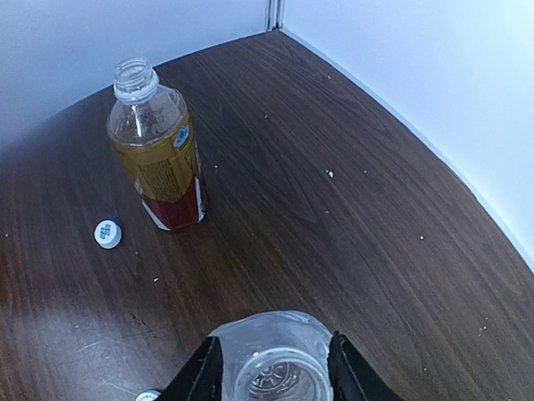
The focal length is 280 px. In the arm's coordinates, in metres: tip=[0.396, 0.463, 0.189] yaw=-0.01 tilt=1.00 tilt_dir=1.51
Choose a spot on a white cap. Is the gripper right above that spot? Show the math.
White cap: at (108, 234)
Spot straight below the gripper: (263, 360)
Error right in the image ≈ -0.171 m
Error up in the image ≈ 0.116 m
Image right, in the arm's axes = (cos(yaw), sin(yaw)) = (cos(-0.01), sin(-0.01)) = (1.000, -0.010)
Image up, in the arm's axes = (-sin(yaw), cos(yaw)) = (0.010, 1.000)
Move = error right × image right + error up × image up = -0.171 × (1.000, -0.010) + 0.116 × (0.010, 1.000) = (-0.170, 0.118) m
New position = tip + move = (0.396, 0.463) + (-0.170, 0.118) = (0.226, 0.581) m
Distance to move = √((-0.170)² + 0.118²) = 0.207 m
Lined up (within 0.02 m)? 0.207 ≥ 0.02, so no
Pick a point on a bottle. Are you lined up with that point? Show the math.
Bottle: at (148, 121)
Spot straight below the gripper: (263, 360)
Error right in the image ≈ -0.083 m
Error up in the image ≈ 0.136 m
Image right, in the arm's axes = (cos(yaw), sin(yaw)) = (cos(-0.01), sin(-0.01)) = (1.000, -0.010)
Image up, in the arm's axes = (-sin(yaw), cos(yaw)) = (0.010, 1.000)
Move = error right × image right + error up × image up = -0.083 × (1.000, -0.010) + 0.136 × (0.010, 1.000) = (-0.082, 0.137) m
New position = tip + move = (0.396, 0.463) + (-0.082, 0.137) = (0.314, 0.600) m
Distance to move = √((-0.082)² + 0.137²) = 0.160 m
Lined up (within 0.02 m)? 0.160 ≥ 0.02, so no
